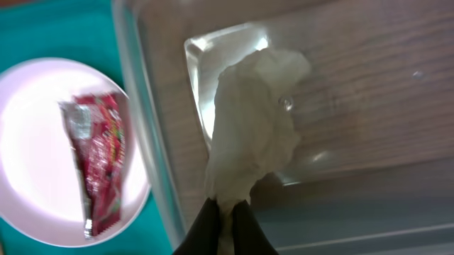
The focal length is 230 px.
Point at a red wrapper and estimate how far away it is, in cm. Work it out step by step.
Pixel: (93, 123)
Endpoints: (88, 95), (112, 224)
Apparent size = sqrt((112 - 88)^2 + (224 - 95)^2) = 131 px
Physical size ≈ 13.0 cm
Distance from the camera = focal length * physical size / apparent size = 230 * 13.0 / 131 = 22.8 cm
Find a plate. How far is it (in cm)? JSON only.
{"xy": [41, 209], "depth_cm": 24.6}
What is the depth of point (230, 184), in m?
0.090
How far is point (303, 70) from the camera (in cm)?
21.6
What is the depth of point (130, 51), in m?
0.223
